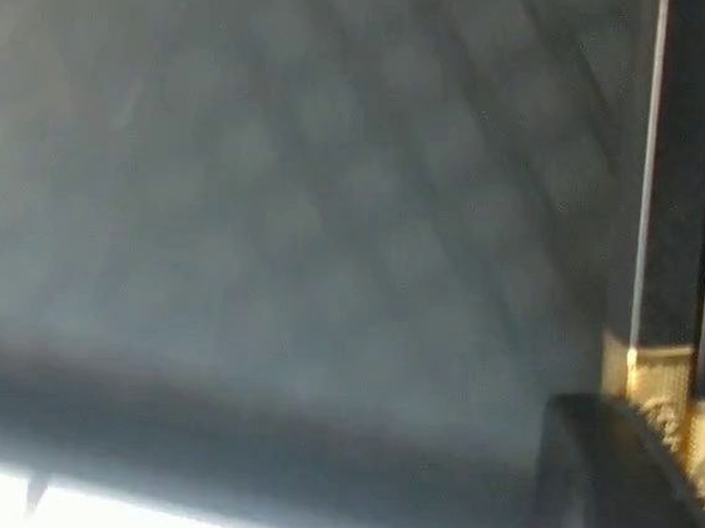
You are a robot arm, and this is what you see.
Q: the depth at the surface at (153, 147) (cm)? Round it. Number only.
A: 13
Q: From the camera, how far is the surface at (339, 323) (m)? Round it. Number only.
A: 0.14
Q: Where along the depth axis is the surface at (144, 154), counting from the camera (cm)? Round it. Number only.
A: 13
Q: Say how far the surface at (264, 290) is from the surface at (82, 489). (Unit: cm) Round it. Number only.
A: 4
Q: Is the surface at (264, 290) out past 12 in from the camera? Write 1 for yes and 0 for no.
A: 0
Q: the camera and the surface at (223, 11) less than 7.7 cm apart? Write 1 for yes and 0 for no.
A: 0
